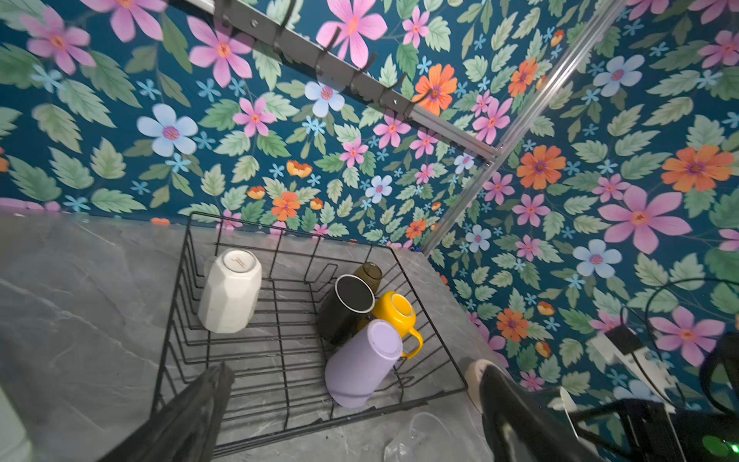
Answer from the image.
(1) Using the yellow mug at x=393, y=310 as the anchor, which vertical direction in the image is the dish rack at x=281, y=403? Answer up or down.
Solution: Down.
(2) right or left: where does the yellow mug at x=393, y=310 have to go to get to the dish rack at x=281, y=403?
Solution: Left.
